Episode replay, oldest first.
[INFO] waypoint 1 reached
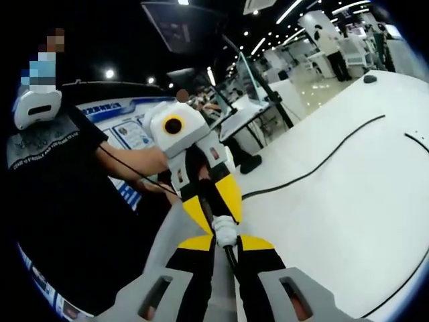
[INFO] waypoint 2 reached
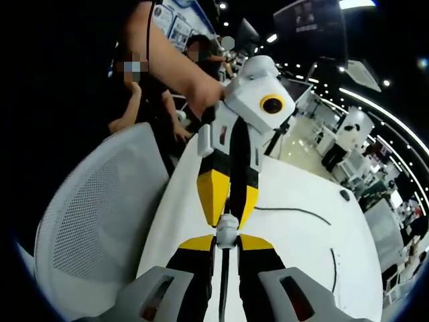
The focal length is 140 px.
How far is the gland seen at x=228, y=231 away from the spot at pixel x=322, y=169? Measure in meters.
3.66 m or so.
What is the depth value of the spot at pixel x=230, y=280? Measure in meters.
About 0.22 m from the camera.
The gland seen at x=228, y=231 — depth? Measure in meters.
I'd estimate 0.11 m.
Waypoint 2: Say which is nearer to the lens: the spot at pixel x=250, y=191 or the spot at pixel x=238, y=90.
It looks like the spot at pixel x=238, y=90 is nearer.
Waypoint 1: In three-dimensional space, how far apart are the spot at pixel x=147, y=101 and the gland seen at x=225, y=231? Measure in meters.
I get 3.31 m.
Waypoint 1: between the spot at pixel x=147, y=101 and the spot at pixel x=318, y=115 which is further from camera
The spot at pixel x=147, y=101, by depth.
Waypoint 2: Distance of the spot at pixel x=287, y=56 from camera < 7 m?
yes
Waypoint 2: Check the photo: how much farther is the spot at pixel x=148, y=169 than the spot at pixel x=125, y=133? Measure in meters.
I'd say 0.07 m.
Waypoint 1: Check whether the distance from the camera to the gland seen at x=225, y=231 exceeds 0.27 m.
no
